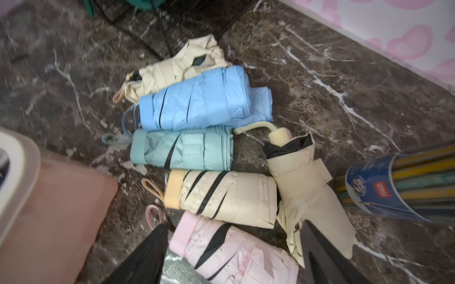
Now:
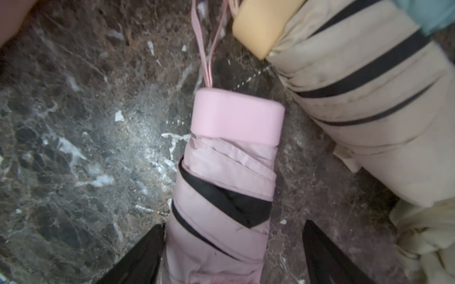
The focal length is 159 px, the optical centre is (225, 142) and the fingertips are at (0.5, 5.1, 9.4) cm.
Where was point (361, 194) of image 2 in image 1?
[267, 234]
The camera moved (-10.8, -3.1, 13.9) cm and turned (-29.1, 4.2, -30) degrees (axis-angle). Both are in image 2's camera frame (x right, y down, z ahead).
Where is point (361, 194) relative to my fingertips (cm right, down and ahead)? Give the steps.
In image 1: (267, 234)
Lens distortion: small
Corrected for the turn = (267, 234) rotated by (29.1, -4.2, 30) degrees = (225, 152)
Disparity in x = 225 - 361 = -136 px
Pixels from centre = 225 - 225 = 0 px
Depth = (focal length * move right - pixels from centre * move ahead) / disparity = (159 * (-10.8) - 0 * 13.9) / (-136) = (-1717.2 - 0) / (-136) = -1717.2 / (-136) = 12.6 cm
Right of the camera ≈ 10.8 cm
Down from the camera ≈ 3.8 cm
Offset = (right, down, depth) - fingertips = (10.8, 3.8, 12.6) - (0.5, 5.1, 9.4) = (10.3, -1.3, 3.2) cm
Is that point where the fingertips would close? no
